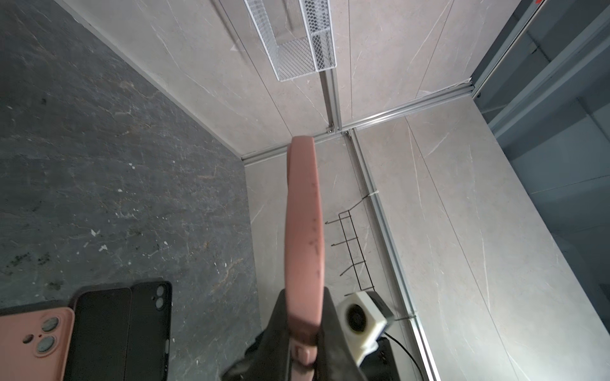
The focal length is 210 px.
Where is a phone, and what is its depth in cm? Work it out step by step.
Position in the image: (151, 294)
Edges: (129, 329), (169, 332)
Apparent span = sqrt((169 - 129)^2 + (332 - 329)^2) = 40 px
True span ≈ 6.7 cm
Distance from the camera = focal length * true span / apparent span = 210 * 6.7 / 40 = 35.2 cm
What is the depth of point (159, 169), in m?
0.445
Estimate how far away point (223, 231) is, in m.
0.614
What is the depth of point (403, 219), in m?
0.738
